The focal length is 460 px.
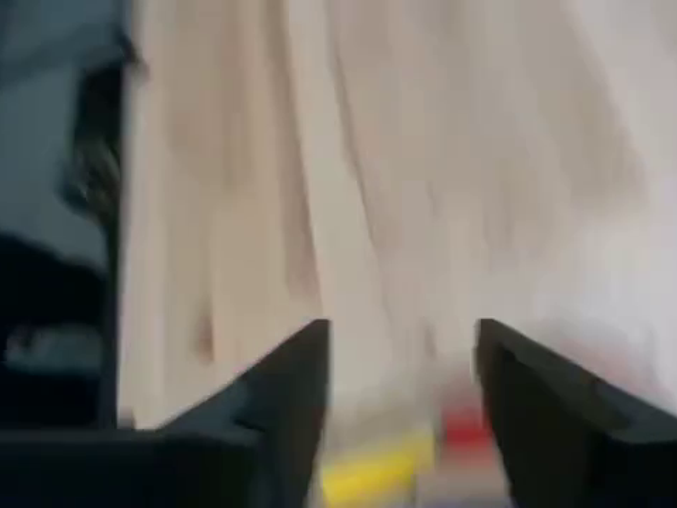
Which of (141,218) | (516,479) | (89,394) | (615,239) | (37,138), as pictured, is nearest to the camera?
(516,479)

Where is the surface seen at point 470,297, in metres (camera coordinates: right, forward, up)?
(0.086, 0.295, -0.028)

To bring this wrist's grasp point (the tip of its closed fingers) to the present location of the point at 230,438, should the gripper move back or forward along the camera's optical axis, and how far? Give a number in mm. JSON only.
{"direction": "back", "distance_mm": 53}

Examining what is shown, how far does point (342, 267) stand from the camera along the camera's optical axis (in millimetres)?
332

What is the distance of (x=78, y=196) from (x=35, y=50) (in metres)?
2.010

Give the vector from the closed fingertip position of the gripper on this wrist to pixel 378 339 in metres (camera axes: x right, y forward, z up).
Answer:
(0.012, 0.200, -0.038)

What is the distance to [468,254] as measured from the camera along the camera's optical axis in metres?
0.303

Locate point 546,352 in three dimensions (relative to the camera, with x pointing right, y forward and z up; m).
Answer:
(0.039, 0.083, -0.018)

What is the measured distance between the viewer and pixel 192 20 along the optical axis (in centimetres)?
45.7

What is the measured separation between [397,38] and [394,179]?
124 millimetres

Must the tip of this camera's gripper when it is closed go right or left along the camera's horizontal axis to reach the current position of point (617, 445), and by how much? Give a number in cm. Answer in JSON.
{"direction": "right", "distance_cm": 2.0}

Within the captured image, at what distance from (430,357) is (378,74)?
22.5 cm

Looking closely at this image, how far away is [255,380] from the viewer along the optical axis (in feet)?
0.242

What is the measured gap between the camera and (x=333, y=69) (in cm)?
38.2

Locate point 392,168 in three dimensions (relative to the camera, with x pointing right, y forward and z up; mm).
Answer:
(41, 339, 63)

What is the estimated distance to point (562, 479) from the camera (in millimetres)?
69

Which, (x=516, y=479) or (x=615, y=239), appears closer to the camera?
(x=516, y=479)

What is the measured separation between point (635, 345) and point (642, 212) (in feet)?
0.268

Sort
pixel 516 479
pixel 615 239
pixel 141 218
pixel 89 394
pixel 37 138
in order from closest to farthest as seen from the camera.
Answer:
1. pixel 516 479
2. pixel 615 239
3. pixel 89 394
4. pixel 141 218
5. pixel 37 138

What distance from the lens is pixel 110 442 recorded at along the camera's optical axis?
1.44 inches

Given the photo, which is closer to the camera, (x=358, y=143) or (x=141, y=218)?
(x=358, y=143)

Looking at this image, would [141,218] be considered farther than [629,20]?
Yes

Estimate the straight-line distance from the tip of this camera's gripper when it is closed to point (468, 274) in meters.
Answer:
0.204

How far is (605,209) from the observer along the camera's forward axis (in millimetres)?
280

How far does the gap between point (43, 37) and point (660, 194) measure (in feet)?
7.804

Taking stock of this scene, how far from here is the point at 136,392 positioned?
1.193ft

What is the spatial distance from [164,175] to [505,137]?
0.290 m
